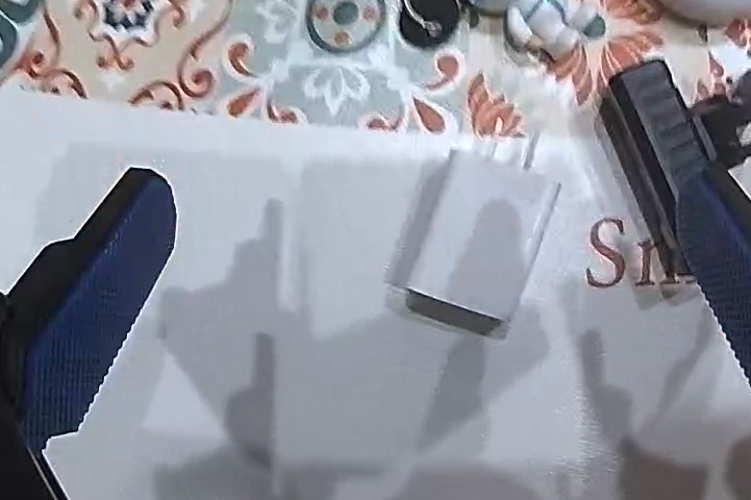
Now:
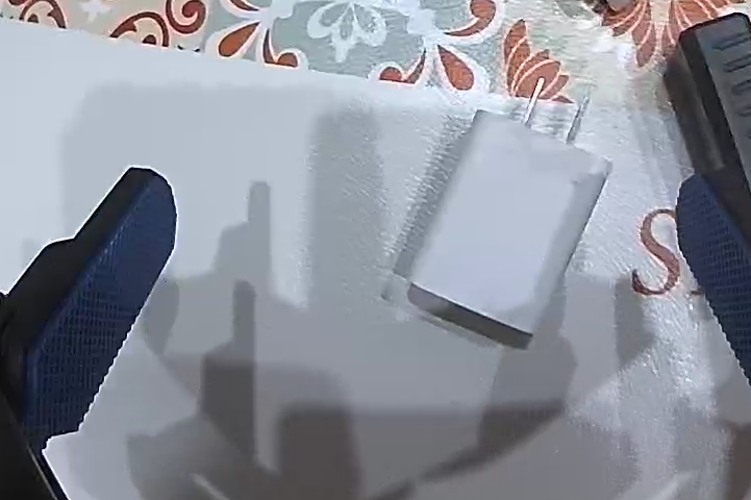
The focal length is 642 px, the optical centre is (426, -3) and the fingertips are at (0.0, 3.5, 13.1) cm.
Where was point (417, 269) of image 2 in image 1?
[413, 279]
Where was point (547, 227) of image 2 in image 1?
[514, 238]
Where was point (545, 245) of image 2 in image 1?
[513, 253]
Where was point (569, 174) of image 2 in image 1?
[528, 194]
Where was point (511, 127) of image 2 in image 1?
[478, 160]
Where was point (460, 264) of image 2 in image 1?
[448, 272]
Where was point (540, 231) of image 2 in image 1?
[508, 242]
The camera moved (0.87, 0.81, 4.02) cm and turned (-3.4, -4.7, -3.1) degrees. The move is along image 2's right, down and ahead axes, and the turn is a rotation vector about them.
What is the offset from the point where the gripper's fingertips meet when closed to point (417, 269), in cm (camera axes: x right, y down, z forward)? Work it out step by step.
Match in image 1: (413, 279)
Lens distortion: too large to triangulate
Depth by eye ≈ 14.3 cm
Right of the camera ≈ -0.2 cm
Down from the camera ≈ 6.5 cm
Offset = (right, down, depth) − fingertips = (-0.2, 6.5, 14.3) − (0.0, 3.5, 13.1) = (-0.2, 3.0, 1.2) cm
Would closing now pinch that exact spot? no
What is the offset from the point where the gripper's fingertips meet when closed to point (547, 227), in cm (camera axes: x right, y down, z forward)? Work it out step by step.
Match in image 1: (514, 238)
Lens distortion: too large to triangulate
Depth by eye ≈ 14.3 cm
Right of the camera ≈ 2.9 cm
Down from the camera ≈ 5.4 cm
Offset = (right, down, depth) − fingertips = (2.9, 5.4, 14.3) − (0.0, 3.5, 13.1) = (2.9, 1.9, 1.2) cm
Would closing now pinch that exact spot? no
